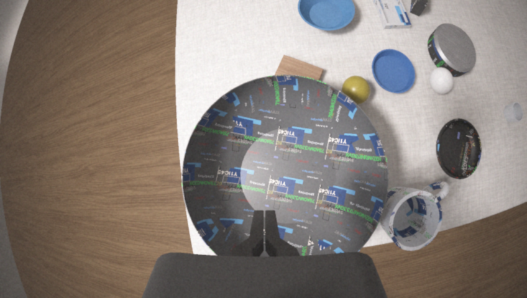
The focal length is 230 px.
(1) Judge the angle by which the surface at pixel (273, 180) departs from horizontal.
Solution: 0°.
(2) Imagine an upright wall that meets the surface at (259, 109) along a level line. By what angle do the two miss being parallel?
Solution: 42°.
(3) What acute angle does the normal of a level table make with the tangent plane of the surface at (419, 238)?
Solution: 1°.
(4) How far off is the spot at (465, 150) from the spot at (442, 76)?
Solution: 5 inches.
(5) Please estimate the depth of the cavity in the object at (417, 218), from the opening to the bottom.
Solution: 3 inches.
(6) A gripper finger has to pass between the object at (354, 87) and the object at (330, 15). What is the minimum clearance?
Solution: 3 inches.
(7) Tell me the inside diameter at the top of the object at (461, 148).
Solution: 3 inches.
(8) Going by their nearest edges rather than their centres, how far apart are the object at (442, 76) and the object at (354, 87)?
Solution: 4 inches.
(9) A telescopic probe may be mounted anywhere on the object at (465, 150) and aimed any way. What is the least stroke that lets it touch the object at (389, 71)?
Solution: 3 inches.
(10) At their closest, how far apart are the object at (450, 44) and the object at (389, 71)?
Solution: 2 inches.
